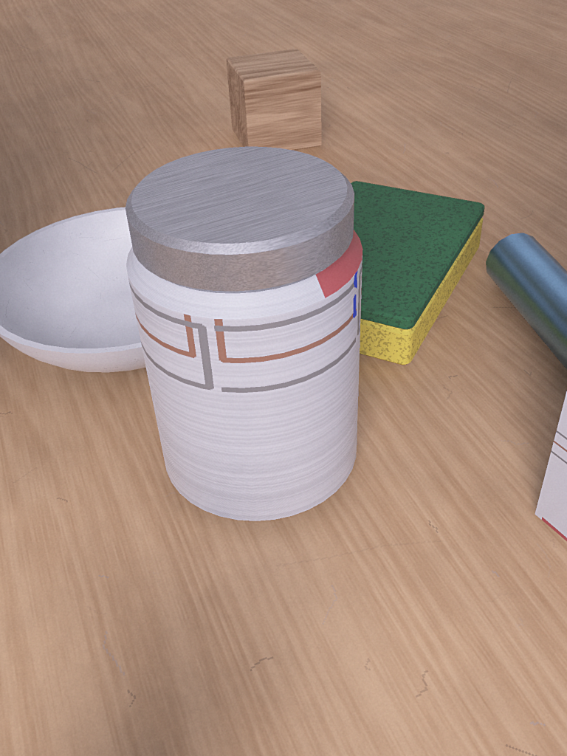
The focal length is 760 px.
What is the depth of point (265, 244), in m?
0.193
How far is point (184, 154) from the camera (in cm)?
50.4
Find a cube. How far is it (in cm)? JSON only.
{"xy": [275, 100], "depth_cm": 47.7}
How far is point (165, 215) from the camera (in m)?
0.206
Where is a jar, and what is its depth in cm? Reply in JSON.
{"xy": [249, 325], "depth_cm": 20.3}
